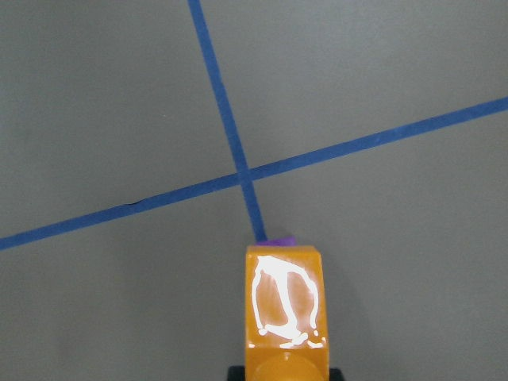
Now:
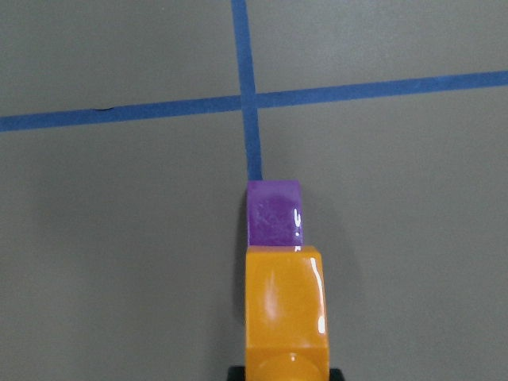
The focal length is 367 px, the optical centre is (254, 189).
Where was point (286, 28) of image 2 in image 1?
[263, 113]
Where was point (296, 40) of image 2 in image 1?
[273, 120]
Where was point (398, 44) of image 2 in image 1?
[356, 108]
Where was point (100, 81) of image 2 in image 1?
[128, 181]
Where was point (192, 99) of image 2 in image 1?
[200, 183]
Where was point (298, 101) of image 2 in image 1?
[283, 169]
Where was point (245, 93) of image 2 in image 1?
[240, 170]
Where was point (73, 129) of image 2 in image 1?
[114, 222]
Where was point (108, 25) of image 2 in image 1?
[126, 136]
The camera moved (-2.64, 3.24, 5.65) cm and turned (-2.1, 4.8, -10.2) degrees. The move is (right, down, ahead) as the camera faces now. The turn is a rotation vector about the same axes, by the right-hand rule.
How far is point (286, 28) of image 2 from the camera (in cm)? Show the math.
In image 1: (263, 113)
Lens distortion: small
Corrected for the turn = (263, 113) rotated by (2.1, -4.8, 10.2) degrees = (247, 99)
Parallax in y = 99 - 28 = 71 px
Pixels from centre = 99 - 189 = -90 px
Depth = (focal length × move down - pixels from centre × move ahead) / parallax = (367 × 3.24 - (-90) × 5.65) / 71 = (1189.08 - (-508.5)) / 71 = 1697.58 / 71 = 23.9 cm
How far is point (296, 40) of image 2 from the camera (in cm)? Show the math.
In image 1: (273, 120)
Lens distortion: small
Corrected for the turn = (273, 120) rotated by (2.1, -4.8, 10.2) degrees = (256, 108)
Parallax in y = 108 - 40 = 68 px
Pixels from centre = 108 - 189 = -81 px
Depth = (focal length × move down - pixels from centre × move ahead) / parallax = (367 × 3.24 - (-81) × 5.65) / 68 = (1189.08 - (-457.65)) / 68 = 1646.73 / 68 = 24.2 cm
